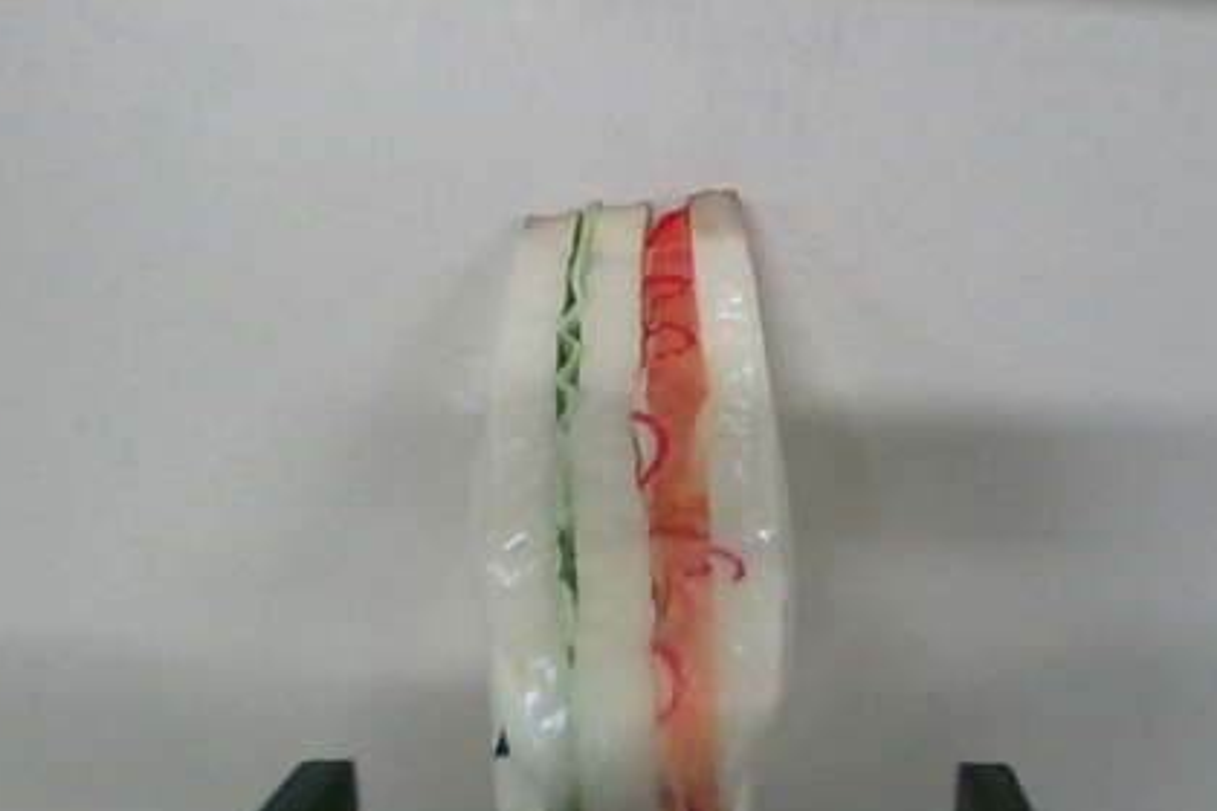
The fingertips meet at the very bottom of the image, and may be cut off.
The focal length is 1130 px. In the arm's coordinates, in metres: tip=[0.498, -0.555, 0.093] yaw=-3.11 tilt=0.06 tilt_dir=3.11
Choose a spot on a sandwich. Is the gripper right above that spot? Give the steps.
Sandwich: at (633, 592)
Where the gripper would land: (667, 764)
Error right in the image ~ -0.005 m
Error up in the image ~ 0.024 m
Image right, in the arm's axes = (cos(yaw), sin(yaw)) = (cos(-3.11), sin(-3.11)) = (-1.000, -0.032)
Image up, in the arm's axes = (-sin(yaw), cos(yaw)) = (0.032, -1.000)
Move = error right * image right + error up * image up = -0.005 * (-1.000, -0.032) + 0.024 * (0.032, -1.000) = (0.006, -0.024) m
New position = tip + move = (0.498, -0.555) + (0.006, -0.024) = (0.504, -0.579) m
Distance to move = sqrt(0.006**2 + (-0.024)**2) = 0.025 m
Lined up (within 0.02 m)? 0.025 >= 0.02, so no
